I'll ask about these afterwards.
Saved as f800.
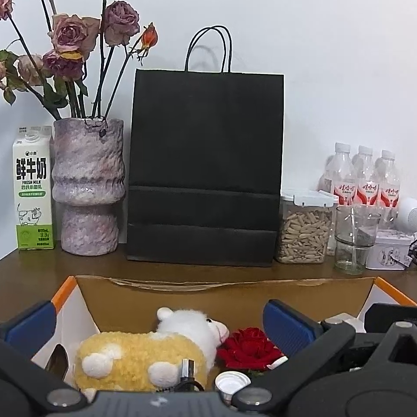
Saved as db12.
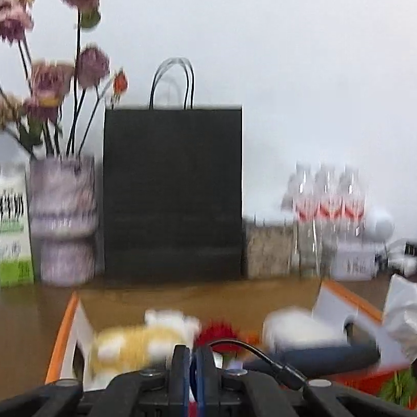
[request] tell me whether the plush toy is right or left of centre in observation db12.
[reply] left
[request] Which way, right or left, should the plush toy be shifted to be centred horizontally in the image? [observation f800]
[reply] right
